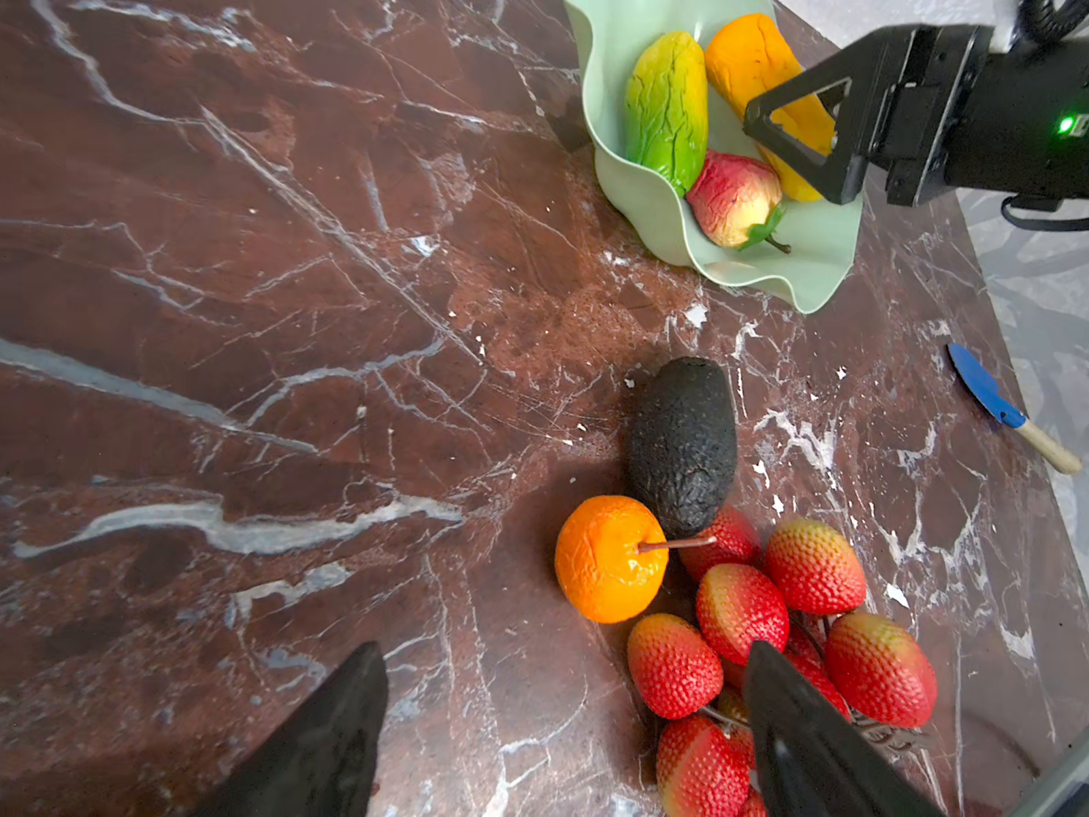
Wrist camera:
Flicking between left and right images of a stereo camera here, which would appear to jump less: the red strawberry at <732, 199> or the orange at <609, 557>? The red strawberry.
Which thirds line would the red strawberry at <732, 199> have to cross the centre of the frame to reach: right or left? Left.
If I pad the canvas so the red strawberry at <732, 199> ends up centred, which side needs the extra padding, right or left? Right.
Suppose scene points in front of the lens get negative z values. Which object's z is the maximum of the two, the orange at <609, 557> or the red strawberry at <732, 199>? The orange.
